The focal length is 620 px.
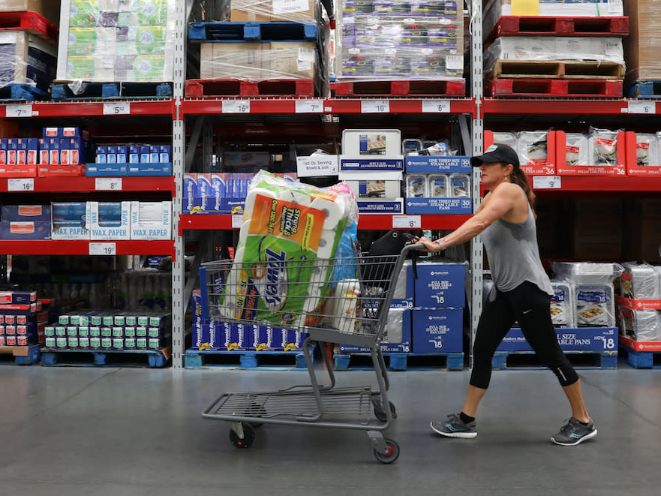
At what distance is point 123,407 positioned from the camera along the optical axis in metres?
4.54

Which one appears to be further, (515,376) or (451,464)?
(515,376)

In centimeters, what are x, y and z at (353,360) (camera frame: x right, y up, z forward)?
(22, -105, 581)

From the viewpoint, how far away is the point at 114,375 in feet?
18.2

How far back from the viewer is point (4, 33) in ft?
19.3

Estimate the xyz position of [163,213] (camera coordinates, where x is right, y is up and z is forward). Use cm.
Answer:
(-154, 32, 575)

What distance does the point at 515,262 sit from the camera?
11.8 feet

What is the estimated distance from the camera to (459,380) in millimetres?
5286

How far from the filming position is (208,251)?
6805mm

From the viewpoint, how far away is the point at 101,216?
5.80 meters

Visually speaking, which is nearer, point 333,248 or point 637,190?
point 333,248

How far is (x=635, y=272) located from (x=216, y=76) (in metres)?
4.23

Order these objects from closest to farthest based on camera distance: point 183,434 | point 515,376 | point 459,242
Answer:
point 459,242
point 183,434
point 515,376

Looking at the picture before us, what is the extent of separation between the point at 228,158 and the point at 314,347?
2484 millimetres

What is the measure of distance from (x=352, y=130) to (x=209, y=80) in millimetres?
1396

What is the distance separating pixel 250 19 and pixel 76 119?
2474 mm

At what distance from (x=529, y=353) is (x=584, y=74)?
104 inches

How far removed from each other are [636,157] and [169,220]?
4.33m

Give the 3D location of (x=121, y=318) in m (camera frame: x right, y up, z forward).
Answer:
(-1.95, -0.66, 5.84)

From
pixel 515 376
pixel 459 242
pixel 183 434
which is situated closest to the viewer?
pixel 459 242

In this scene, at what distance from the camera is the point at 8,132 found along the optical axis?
20.1 feet

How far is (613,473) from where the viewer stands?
3.20 meters

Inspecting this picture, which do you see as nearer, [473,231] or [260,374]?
[473,231]
